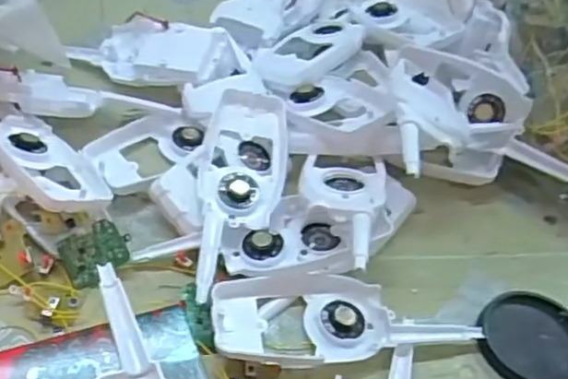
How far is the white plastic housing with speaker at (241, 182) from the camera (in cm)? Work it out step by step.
Endpoints: (247, 91), (205, 302)
Actual size: about 15.1 cm
Apparent size = sqrt((247 - 205)^2 + (302 - 91)^2) = 215 px
Focal length: about 640 px
Depth = focal length * actual size / apparent size = 640 * 15.1 / 215 = 44.9 cm
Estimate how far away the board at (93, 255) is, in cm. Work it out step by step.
Endpoints: (64, 269), (128, 236)
Actual size: about 4.8 cm
Apparent size = sqrt((128 - 64)^2 + (269 - 236)^2) = 72 px
Depth = focal length * actual size / apparent size = 640 * 4.8 / 72 = 42.7 cm
